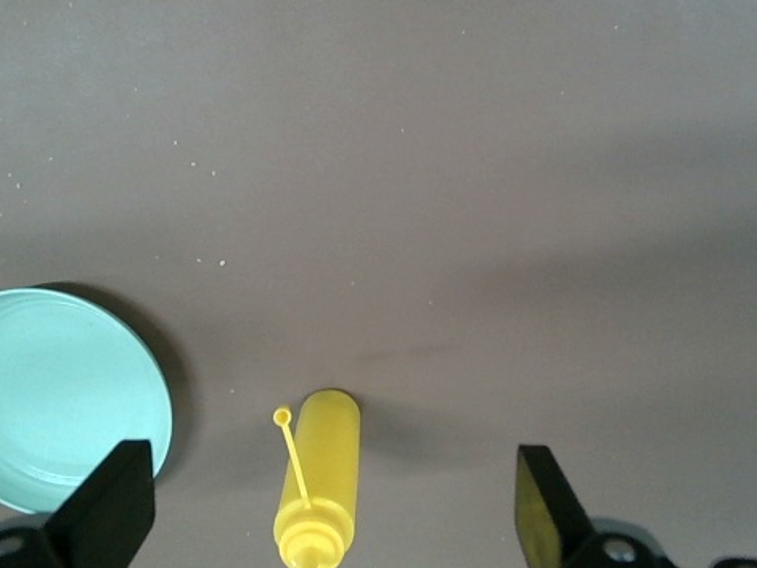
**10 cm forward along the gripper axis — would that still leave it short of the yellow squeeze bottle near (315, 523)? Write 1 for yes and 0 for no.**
1

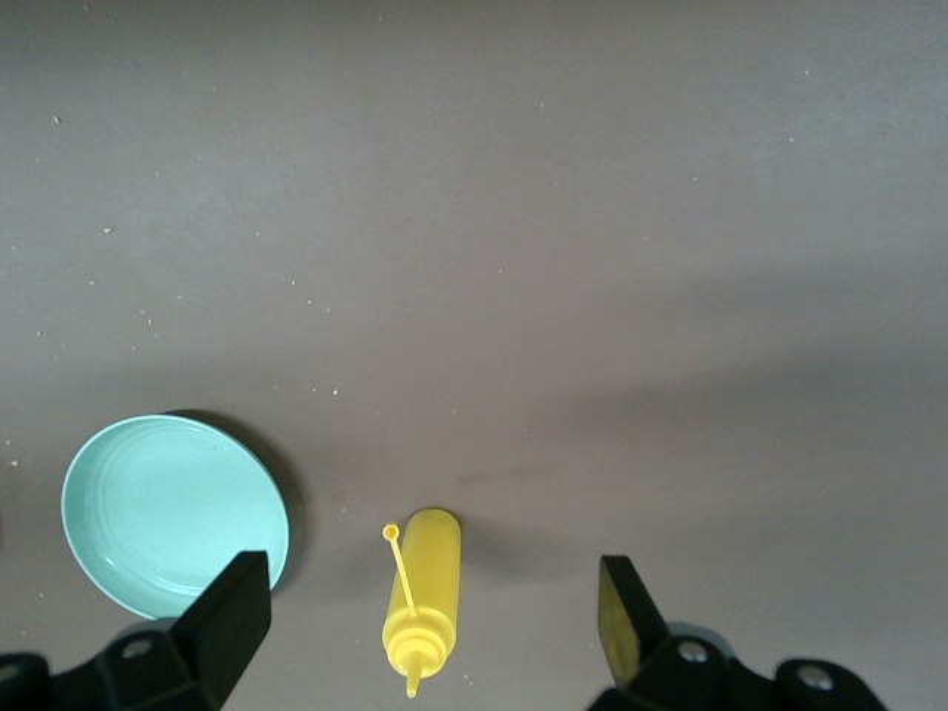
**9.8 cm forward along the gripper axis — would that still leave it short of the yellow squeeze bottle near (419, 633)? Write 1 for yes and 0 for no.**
1

